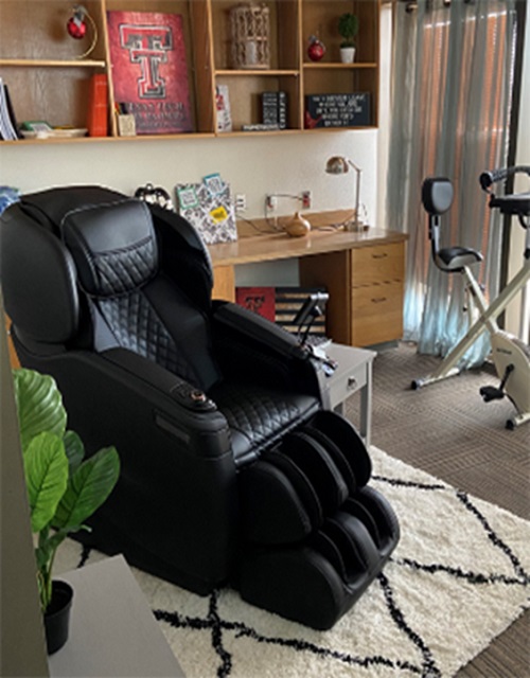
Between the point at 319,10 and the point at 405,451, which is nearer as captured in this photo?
the point at 405,451

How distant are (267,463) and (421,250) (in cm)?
264

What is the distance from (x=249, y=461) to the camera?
2.11m

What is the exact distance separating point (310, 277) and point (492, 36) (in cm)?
167

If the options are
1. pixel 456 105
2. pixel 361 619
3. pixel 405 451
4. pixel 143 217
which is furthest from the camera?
pixel 456 105

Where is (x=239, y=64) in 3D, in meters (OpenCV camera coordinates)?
(-0.14, -1.50, 3.75)

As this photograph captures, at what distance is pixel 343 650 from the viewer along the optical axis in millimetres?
1920

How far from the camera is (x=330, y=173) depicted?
4.05 m

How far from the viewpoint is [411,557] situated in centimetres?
231

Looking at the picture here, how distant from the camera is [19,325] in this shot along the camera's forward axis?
2303 millimetres

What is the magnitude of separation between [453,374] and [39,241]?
255 cm

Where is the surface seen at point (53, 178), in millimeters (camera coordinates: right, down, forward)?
(-1091, -829, 3537)

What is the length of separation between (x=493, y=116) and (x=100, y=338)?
8.35 feet

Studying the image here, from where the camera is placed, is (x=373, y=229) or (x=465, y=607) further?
(x=373, y=229)

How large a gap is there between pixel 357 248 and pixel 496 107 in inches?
41.0

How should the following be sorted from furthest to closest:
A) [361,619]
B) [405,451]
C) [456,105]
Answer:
1. [456,105]
2. [405,451]
3. [361,619]

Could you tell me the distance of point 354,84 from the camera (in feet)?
14.2

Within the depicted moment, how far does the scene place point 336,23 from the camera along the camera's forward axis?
4141 millimetres

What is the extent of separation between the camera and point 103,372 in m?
2.10

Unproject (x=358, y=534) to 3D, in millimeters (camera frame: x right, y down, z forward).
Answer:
(283, 590, 2066)

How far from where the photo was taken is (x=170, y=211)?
2674 millimetres

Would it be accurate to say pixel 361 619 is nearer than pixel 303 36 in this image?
Yes

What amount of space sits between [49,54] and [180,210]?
1035 millimetres
